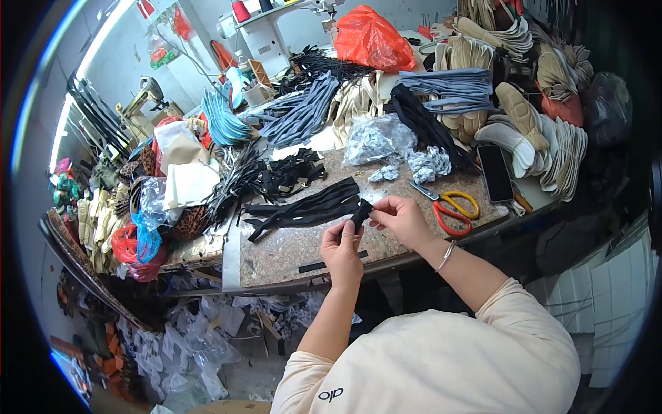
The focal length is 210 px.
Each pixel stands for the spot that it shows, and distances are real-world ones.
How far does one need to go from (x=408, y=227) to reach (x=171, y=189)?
69.1 centimetres

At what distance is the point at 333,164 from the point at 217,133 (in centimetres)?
49.5

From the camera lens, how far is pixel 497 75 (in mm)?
393

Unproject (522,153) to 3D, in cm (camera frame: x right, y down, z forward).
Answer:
(47.4, -12.5, 38.9)

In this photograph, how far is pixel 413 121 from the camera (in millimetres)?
543

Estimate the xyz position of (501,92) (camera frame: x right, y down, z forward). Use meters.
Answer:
(0.409, -0.276, 0.367)

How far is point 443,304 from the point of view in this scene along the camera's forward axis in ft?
1.474

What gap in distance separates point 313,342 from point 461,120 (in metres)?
0.619

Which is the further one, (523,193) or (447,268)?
(523,193)

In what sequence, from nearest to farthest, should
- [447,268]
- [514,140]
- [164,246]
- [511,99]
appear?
1. [447,268]
2. [511,99]
3. [514,140]
4. [164,246]

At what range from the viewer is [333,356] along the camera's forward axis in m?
0.304

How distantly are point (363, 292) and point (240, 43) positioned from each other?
1.106 meters

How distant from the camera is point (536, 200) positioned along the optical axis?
38.1 centimetres

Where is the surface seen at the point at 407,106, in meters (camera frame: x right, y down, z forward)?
(0.193, -0.273, 0.543)

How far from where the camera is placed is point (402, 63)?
58.2cm

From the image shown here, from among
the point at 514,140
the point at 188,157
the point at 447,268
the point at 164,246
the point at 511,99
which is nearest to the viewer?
the point at 447,268

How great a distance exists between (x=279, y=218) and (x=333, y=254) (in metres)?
0.233

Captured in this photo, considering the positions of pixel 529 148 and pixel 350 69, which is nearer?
pixel 529 148

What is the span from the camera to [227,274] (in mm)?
503

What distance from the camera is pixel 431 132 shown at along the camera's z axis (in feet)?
1.664

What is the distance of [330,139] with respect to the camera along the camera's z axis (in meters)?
0.653

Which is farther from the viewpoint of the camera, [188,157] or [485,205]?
[188,157]

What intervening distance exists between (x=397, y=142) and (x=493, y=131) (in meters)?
0.277
